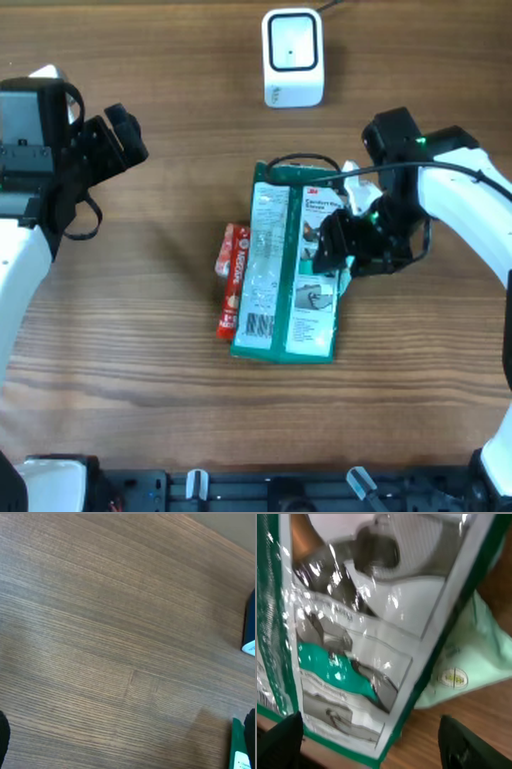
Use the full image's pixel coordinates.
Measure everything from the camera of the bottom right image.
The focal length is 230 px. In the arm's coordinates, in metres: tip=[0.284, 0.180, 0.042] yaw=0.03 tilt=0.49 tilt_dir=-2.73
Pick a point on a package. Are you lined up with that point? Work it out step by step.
Package: at (352, 656)
Spot straight below the gripper: (381, 705)
Gap right in the picture ≈ -0.013 m
Gap up in the picture ≈ 0.023 m
Picture right, in the arm's axes = (cos(yaw), sin(yaw)) = (cos(0.03), sin(0.03)) = (1.000, 0.030)
Picture up, in the arm's axes = (-sin(yaw), cos(yaw)) = (-0.030, 1.000)
Move = gap right · picture right + gap up · picture up = -0.013 · (1.000, 0.030) + 0.023 · (-0.030, 1.000) = (-0.014, 0.023) m
New position = tip + move = (0.284, 0.180) + (-0.014, 0.023) = (0.270, 0.203) m
Length of the move = √((-0.014)² + 0.023²) = 0.027 m
Lined up (within 0.02 m)? 0.027 ≥ 0.02, so no
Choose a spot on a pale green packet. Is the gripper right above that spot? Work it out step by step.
Pale green packet: at (479, 663)
Spot straight below the gripper: (381, 705)
Gap right in the picture ≈ 0.034 m
Gap up in the picture ≈ 0.026 m
Picture right, in the arm's axes = (cos(yaw), sin(yaw)) = (cos(0.03), sin(0.03)) = (1.000, 0.030)
Picture up, in the arm's axes = (-sin(yaw), cos(yaw)) = (-0.030, 1.000)
Move = gap right · picture right + gap up · picture up = 0.034 · (1.000, 0.030) + 0.026 · (-0.030, 1.000) = (0.033, 0.027) m
New position = tip + move = (0.284, 0.180) + (0.033, 0.027) = (0.317, 0.207) m
Length of the move = √(0.033² + 0.027²) = 0.043 m
Lined up (within 0.02 m)? 0.043 ≥ 0.02, so no
